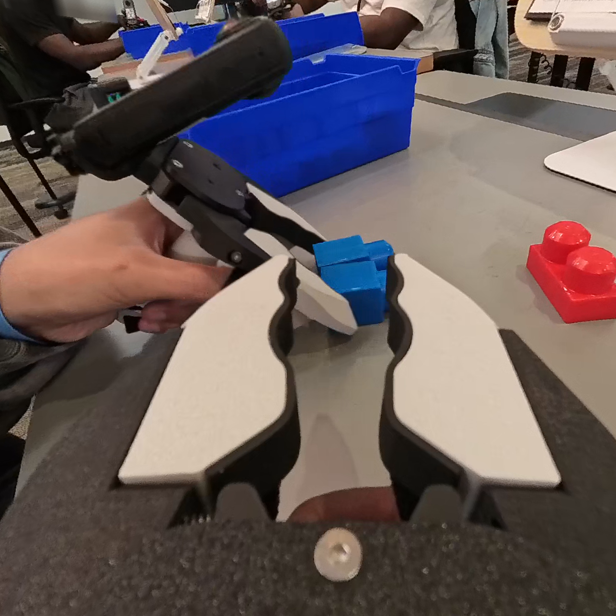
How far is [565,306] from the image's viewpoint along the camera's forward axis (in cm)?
22.1

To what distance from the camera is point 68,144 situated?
19.7 centimetres

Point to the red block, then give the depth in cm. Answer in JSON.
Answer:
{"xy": [575, 280], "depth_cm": 21.4}

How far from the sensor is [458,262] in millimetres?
291

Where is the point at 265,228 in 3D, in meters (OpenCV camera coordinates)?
(-0.027, -0.058, 0.272)

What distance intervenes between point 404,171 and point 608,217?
0.22 m

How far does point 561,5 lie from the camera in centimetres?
29.6

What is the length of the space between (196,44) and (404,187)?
1.35 meters

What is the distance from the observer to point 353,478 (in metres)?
0.18

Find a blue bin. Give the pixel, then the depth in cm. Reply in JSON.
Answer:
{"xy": [306, 126], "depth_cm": 40.3}

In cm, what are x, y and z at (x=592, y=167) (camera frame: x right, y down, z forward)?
(29.2, -14.5, 35.8)

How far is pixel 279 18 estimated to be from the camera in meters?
1.06

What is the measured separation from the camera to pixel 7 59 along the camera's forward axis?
1979 mm

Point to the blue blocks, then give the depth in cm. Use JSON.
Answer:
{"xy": [351, 276], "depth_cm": 25.2}

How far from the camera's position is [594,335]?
21.4cm

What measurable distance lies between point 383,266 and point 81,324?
190 mm
